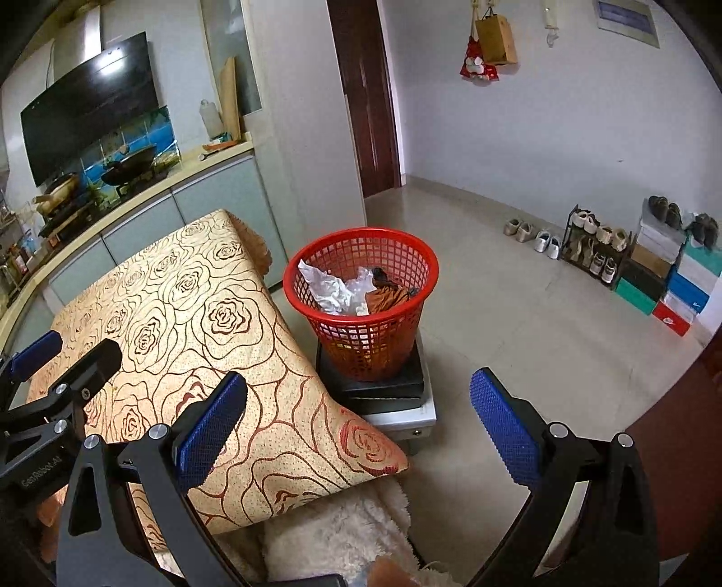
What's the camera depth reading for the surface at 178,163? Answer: 45.5 in.
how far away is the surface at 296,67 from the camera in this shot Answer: 26.7 in.
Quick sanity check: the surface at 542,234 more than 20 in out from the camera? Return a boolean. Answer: True
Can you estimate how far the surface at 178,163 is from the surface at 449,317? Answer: 62.9 in.
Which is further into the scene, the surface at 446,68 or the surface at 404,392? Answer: The surface at 446,68.
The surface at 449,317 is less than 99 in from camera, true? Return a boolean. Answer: True
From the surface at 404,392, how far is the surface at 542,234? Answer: 58.7 in.
